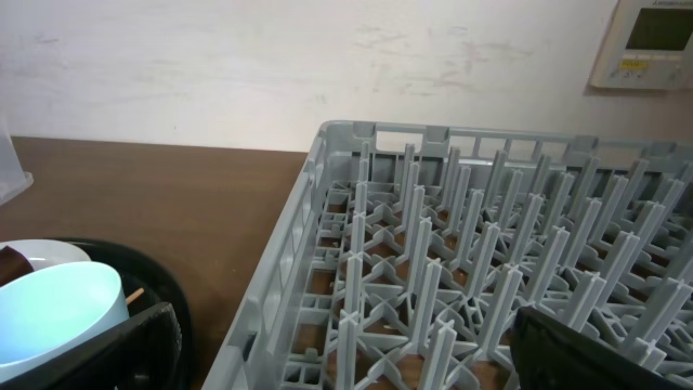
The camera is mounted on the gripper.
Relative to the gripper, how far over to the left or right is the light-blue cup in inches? left 7.5
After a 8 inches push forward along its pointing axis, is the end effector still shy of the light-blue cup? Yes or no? no
